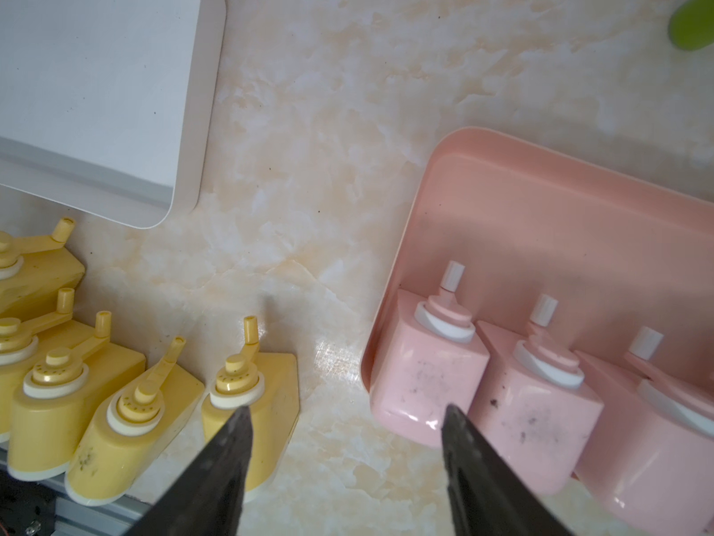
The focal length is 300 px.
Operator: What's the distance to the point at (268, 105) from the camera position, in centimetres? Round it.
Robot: About 23 centimetres.
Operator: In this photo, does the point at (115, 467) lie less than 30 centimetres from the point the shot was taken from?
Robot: Yes.
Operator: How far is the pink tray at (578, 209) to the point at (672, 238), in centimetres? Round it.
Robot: About 7 centimetres.
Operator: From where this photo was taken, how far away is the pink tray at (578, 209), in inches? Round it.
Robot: About 9 inches.
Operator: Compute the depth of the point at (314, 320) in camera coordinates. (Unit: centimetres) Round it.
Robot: About 26 centimetres.
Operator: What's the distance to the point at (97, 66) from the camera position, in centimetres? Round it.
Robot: About 23 centimetres.
